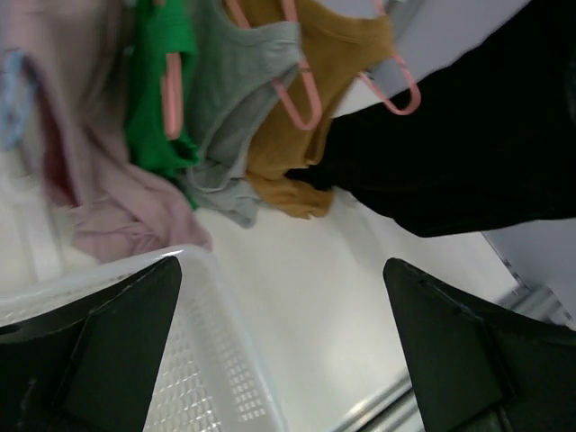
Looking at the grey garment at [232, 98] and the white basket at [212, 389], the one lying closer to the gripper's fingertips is the grey garment.
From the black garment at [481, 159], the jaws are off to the left as seen in the photo.
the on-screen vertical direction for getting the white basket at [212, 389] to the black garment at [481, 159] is up
